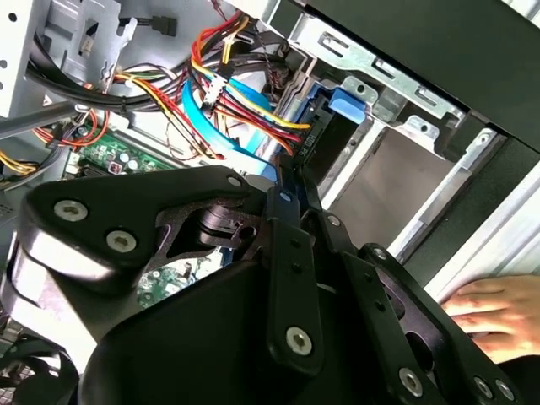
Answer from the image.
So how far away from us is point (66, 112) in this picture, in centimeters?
26.7
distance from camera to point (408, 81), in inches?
5.5
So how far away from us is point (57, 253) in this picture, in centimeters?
6.4
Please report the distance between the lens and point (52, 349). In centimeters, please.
34.8
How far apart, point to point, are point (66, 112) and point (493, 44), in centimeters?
28.7
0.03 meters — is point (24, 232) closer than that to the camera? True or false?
False
